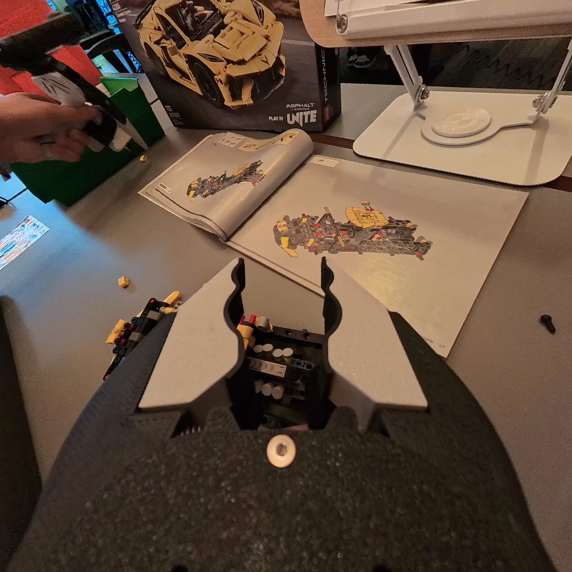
What's nearer the camera in this picture, pixel 208,218 or pixel 30,180? Answer in a sentence.
Answer:
Between pixel 30,180 and pixel 208,218, the nearer to the camera turns out to be pixel 208,218.
What depth does the camera see pixel 537,342 at? Answer in a sentence.
Answer:
The distance from the camera to pixel 537,342 is 17.0 centimeters.
Tell me how far into the scene pixel 329,232 sits, measured from the camera. Answer in a sentence.
Answer:
From the lens, pixel 329,232 is about 27.2 centimeters away.
In this picture, how far from the camera is pixel 173,414? Answer in a sentence.
Answer:
Pixel 173,414 has a depth from the camera of 6.0 centimeters.
Okay, how far behind pixel 448,332 does pixel 514,167 sit? Answer in a sentence.
Answer:
The additional distance from the camera to pixel 514,167, beyond pixel 448,332, is 6.4 centimeters.
Could you tell me how far apart pixel 448,332 and pixel 30,180 really are? Answer in a sentence.
Answer:
As the crow flies, pixel 448,332 to pixel 30,180 is 66.4 centimeters.
Could you work out the distance between pixel 208,218 and pixel 537,342? Answer in a sentence.
Answer:
The vector from pixel 208,218 to pixel 537,342 has a length of 33.1 centimeters.
